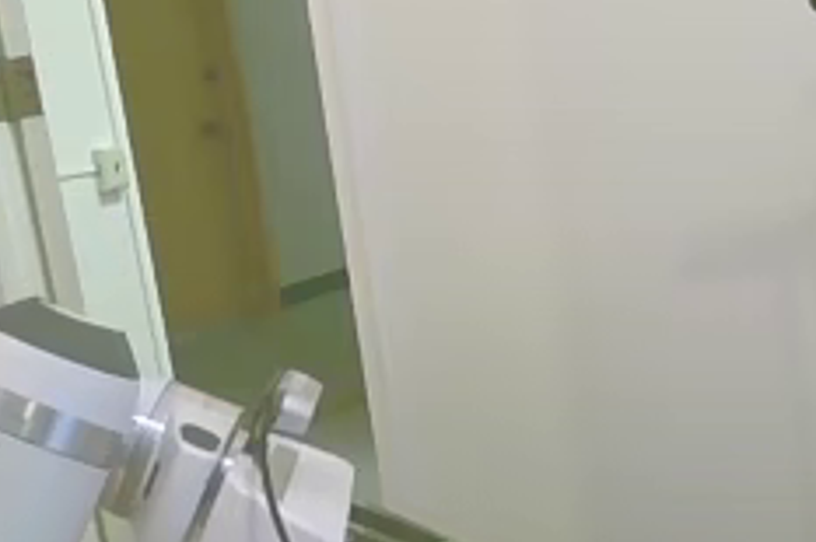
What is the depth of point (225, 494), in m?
0.736
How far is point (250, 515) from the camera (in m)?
0.733
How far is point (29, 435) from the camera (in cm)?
68.5
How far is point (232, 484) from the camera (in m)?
0.737
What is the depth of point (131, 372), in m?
0.723
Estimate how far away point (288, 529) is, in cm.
73.2
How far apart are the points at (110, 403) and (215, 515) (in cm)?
8.3
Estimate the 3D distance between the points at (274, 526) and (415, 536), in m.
0.139
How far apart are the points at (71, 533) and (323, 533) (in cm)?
13.0
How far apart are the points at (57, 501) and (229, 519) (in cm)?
9.0
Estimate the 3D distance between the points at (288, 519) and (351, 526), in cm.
7.6
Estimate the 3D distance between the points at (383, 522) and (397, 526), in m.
0.009
